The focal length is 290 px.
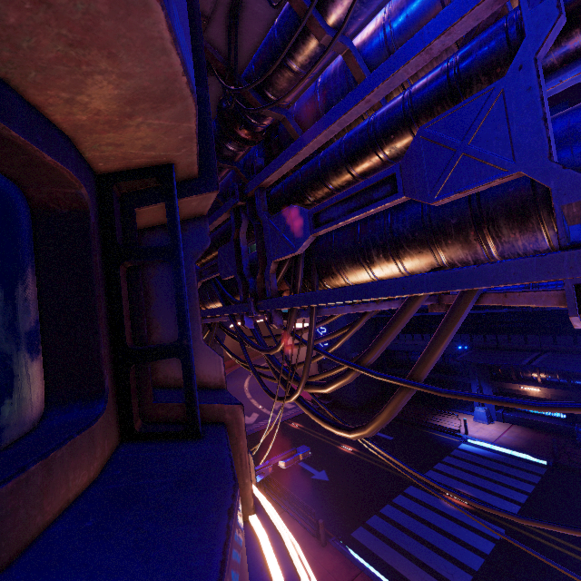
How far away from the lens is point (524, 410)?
21.5m

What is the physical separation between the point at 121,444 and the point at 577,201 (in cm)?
306

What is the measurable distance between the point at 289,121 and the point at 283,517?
693 inches

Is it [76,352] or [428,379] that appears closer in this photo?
[76,352]

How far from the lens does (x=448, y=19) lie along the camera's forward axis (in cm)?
241

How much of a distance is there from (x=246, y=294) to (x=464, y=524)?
51.8ft

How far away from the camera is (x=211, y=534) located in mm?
949

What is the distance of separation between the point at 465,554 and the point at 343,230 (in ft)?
50.4

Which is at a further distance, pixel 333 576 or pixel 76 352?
pixel 333 576

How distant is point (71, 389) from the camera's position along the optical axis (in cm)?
131

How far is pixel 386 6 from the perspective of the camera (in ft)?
12.8

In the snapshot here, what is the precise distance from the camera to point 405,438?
2173 centimetres

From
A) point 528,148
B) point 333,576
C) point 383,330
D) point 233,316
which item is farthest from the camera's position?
point 333,576

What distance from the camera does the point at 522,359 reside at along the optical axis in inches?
709

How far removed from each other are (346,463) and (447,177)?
69.6 ft

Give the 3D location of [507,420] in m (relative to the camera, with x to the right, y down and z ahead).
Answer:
(16.32, 9.82, 21.89)

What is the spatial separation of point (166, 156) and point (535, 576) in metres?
17.4

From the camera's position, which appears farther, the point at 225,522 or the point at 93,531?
the point at 225,522

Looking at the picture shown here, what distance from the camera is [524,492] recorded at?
14906 millimetres

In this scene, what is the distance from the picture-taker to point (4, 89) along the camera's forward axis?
35.8 inches

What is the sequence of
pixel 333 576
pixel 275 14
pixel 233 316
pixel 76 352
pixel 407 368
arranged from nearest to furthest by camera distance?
pixel 76 352
pixel 275 14
pixel 233 316
pixel 333 576
pixel 407 368

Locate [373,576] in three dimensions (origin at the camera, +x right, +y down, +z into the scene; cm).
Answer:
(320, 1105, 1120)

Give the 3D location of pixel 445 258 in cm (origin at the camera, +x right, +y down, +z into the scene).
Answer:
(171, -36, 322)
